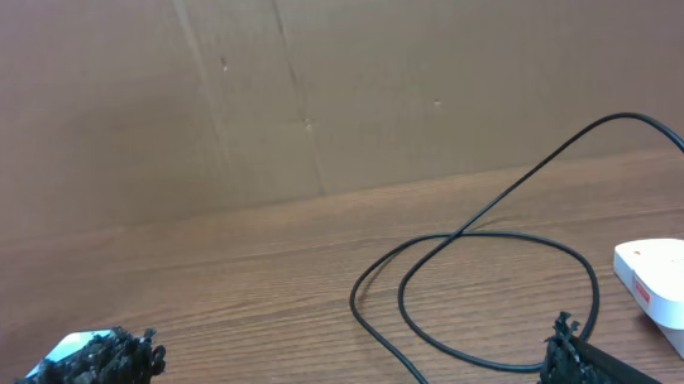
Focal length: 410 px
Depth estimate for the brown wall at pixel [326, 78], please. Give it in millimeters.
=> The picture puts the brown wall at pixel [326, 78] at a depth of 595 mm.
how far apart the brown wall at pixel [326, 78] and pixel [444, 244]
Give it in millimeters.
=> The distance from the brown wall at pixel [326, 78] to pixel [444, 244] is 295 mm.
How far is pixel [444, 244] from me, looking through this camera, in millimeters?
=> Pixel [444, 244] has a depth from the camera of 454 mm.
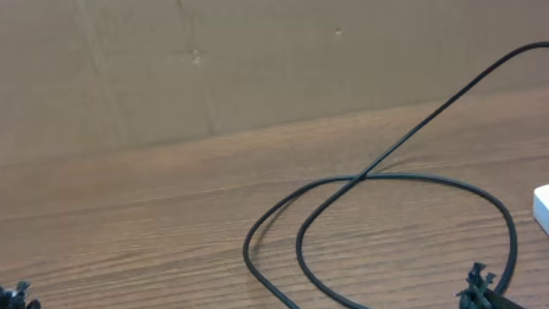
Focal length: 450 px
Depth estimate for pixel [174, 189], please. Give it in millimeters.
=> The picture puts pixel [174, 189] at a depth of 537 mm.
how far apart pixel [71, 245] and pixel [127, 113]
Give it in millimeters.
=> The distance from pixel [71, 245] to pixel [127, 113] is 245 mm.
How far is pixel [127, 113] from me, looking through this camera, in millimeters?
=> Pixel [127, 113] has a depth from the camera of 658 mm.
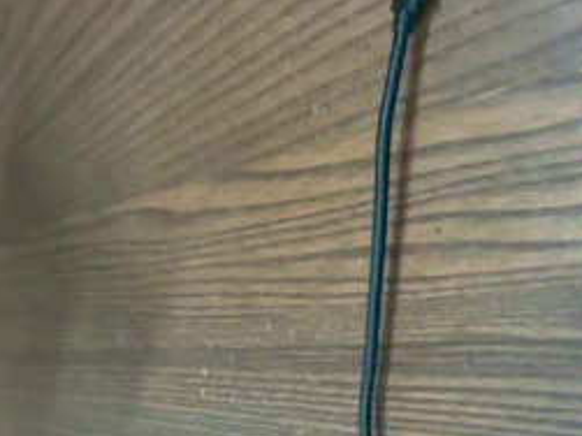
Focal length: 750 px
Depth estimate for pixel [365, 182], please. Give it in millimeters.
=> The picture puts pixel [365, 182] at a depth of 261 mm.
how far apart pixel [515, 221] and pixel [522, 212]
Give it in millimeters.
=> The distance from pixel [515, 221] to pixel [522, 212] is 4 mm.
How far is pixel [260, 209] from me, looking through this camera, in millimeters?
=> Pixel [260, 209] has a depth from the camera of 298 mm.
